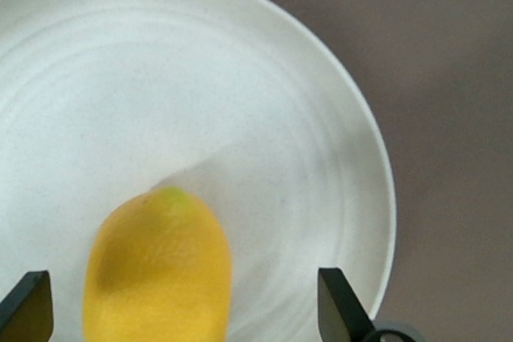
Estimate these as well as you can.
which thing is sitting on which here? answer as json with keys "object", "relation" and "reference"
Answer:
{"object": "yellow fruit", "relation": "on", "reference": "white plate"}
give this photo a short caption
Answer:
a yellow, lemon-like fruit sits on a white plate with dark gripper jaws at the bottom of the frame.
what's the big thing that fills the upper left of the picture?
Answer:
a white plate
Is the gripper lined up with the plate @ (72, 123) to within 40 millimetres?
Answer:
No
Left/right offset of the lemon @ (157, 292) with respect to the end effector (mm)? Leave out the unit. Count right as positive.
Answer:
-9
